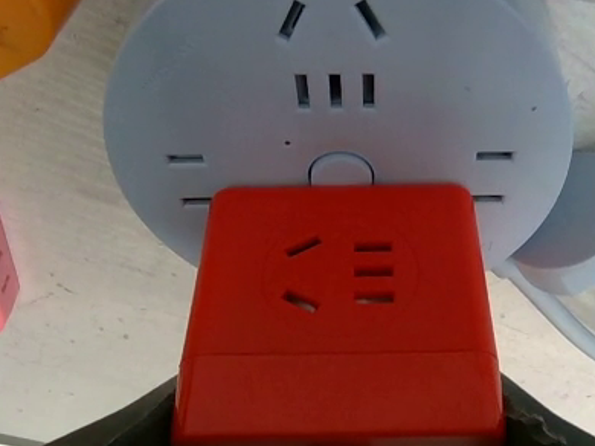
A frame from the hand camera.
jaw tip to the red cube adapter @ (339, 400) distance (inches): 1.8
